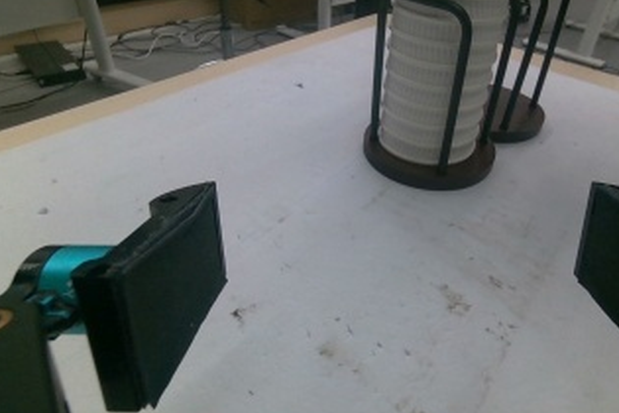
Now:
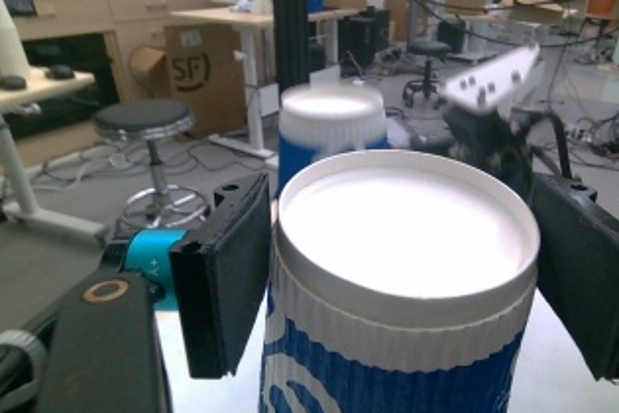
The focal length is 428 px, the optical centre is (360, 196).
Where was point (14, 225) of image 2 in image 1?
[92, 82]
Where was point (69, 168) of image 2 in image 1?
[142, 41]
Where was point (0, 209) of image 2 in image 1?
[80, 66]
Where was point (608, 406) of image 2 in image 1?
out of view
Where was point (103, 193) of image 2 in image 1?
[172, 65]
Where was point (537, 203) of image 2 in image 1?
on the gripper
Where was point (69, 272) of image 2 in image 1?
hidden
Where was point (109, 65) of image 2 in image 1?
out of view
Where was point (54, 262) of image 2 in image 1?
hidden
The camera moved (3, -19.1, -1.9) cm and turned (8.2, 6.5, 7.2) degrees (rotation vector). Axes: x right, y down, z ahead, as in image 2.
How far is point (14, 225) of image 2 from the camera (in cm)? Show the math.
Match in image 1: (92, 82)
Lens distortion: small
Without the rotation = (92, 82) rotated by (-8.2, -6.5, -7.2) degrees = (17, 178)
Disparity in y = 178 - 225 = -47 px
Pixels from centre = 178 - 196 = -18 px
Depth = (focal length * move down - pixels from centre * move ahead) / disparity = (428 * (-19.1) - (-18) * (-1.9)) / (-47) = (-8174.8 - 34.2) / (-47) = -8209 / (-47) = 174.7 cm
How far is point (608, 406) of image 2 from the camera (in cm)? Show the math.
Match in image 1: out of view, so can't triangulate
Depth: about 40.4 cm
